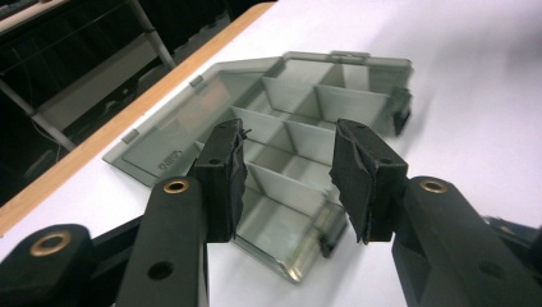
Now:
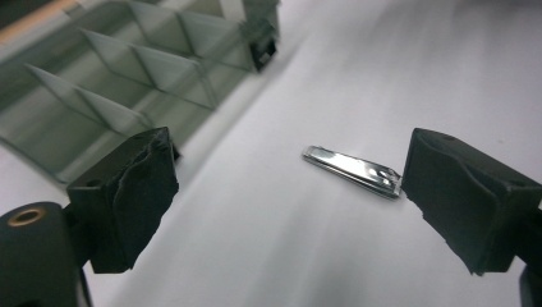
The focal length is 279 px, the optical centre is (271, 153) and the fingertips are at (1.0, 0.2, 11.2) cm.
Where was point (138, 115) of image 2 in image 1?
[326, 194]
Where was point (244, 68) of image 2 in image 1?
[385, 134]
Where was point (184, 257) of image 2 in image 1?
out of view
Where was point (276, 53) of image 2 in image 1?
[410, 116]
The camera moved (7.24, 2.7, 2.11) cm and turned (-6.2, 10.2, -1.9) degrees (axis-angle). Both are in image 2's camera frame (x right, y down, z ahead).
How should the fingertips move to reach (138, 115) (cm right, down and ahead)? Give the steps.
In image 1: (326, 194)
Lens distortion: small
With the camera's turn undone = (326, 194) rotated by (6.2, -10.2, 1.9) degrees = (274, 164)
Parallax in x = 274 − 138 = 136 px
Pixels from centre = 274 − 271 = 3 px
Depth = (focal length × move right − pixels from centre × move ahead) / parallax = (279 × 7.24 − 3 × 2.11) / 136 = (2019.96 − 6.33) / 136 = 2013.63 / 136 = 14.8 cm
Right of the camera = (x − centre x) × depth / focal length = (138 − 271) × 14.8 / 279 = -7.1 cm
Down from the camera = (y − centre y) × depth / focal length = (115 − 153) × 14.8 / 279 = -2.0 cm
Offset = (right, down, depth) − fingertips = (-7.1, -2.0, 14.8) − (1.0, 0.2, 11.2) = (-8.1, -2.2, 3.6) cm
If I closed now, would that point be between the fingertips? no
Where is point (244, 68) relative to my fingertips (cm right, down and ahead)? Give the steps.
In image 1: (385, 134)
Lens distortion: small
With the camera's turn undone = (385, 134) rotated by (6.2, -10.2, 1.9) degrees = (332, 108)
Parallax in x = 332 − 244 = 88 px
Pixels from centre = 332 − 271 = 61 px
Depth = (focal length × move right − pixels from centre × move ahead) / parallax = (279 × 7.24 − 61 × 2.11) / 88 = (2019.96 − 128.71) / 88 = 1891.25 / 88 = 21.5 cm
Right of the camera = (x − centre x) × depth / focal length = (244 − 271) × 21.5 / 279 = -2.1 cm
Down from the camera = (y − centre y) × depth / focal length = (68 − 153) × 21.5 / 279 = -6.6 cm
Offset = (right, down, depth) − fingertips = (-2.1, -6.6, 21.5) − (1.0, 0.2, 11.2) = (-3.1, -6.8, 10.3) cm
If I closed now, would that point be between the fingertips? no
